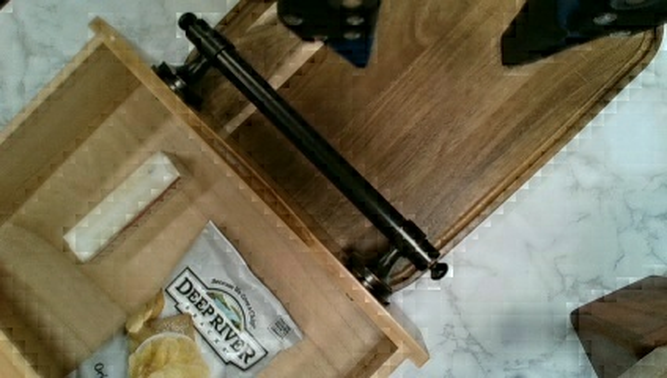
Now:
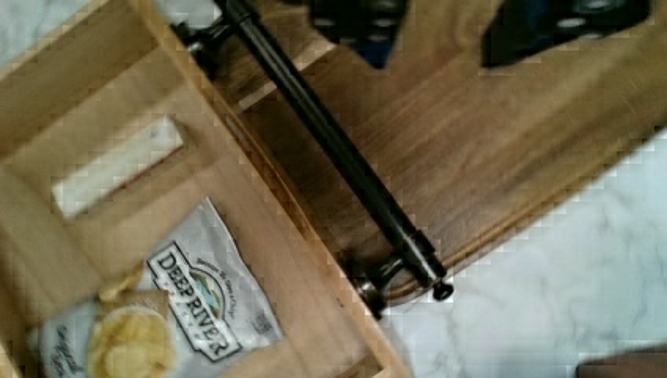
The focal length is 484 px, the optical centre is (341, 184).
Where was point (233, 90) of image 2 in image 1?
[218, 116]
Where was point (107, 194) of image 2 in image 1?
[118, 232]
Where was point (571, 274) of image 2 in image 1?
[552, 235]
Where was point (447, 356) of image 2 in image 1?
[453, 326]
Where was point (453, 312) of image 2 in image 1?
[452, 286]
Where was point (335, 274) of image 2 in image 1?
[341, 274]
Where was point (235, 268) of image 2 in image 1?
[247, 281]
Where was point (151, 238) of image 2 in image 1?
[165, 267]
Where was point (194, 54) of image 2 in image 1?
[178, 92]
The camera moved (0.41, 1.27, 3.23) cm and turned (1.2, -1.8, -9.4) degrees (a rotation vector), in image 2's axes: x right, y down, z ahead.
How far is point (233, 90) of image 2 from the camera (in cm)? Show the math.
Same point in image 1: (218, 116)
Lens distortion: small
Corrected for the turn = (218, 116) rotated by (-1.2, 1.8, 9.4) degrees = (246, 109)
Disparity in y = 109 − 90 = 19 px
Pixels from centre = 109 − 184 = -75 px
Depth = (focal length × move down − pixels from centre × move ahead) / disparity = (484 × 1.27 − (-75) × 3.23) / 19 = (614.68 − (-242.25)) / 19 = 856.93 / 19 = 45.1 cm
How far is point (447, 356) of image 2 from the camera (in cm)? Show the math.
Same point in image 1: (453, 326)
Lens distortion: small
Corrected for the turn = (453, 326) rotated by (-1.2, 1.8, 9.4) degrees = (444, 356)
Disparity in x = 444 − 447 = -3 px, too small to triangulate
Depth by eye ≈ 40.9 cm
